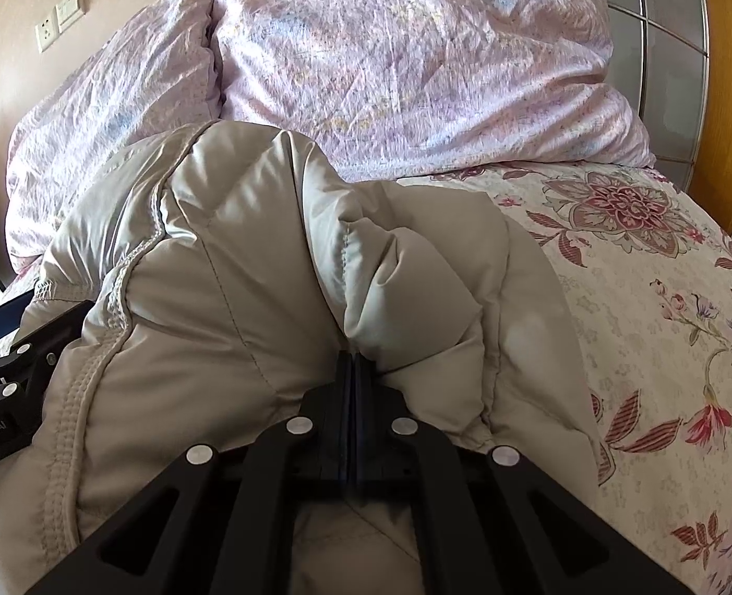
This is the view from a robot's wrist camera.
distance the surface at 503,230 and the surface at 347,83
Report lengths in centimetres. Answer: 26.3 centimetres
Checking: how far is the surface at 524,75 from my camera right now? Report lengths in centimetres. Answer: 25.0 centimetres
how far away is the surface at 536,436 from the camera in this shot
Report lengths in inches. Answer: 3.3 inches
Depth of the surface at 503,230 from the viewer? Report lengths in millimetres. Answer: 116 millimetres
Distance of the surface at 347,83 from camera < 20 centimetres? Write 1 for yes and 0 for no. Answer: 0
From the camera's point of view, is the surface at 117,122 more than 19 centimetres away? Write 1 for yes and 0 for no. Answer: 1
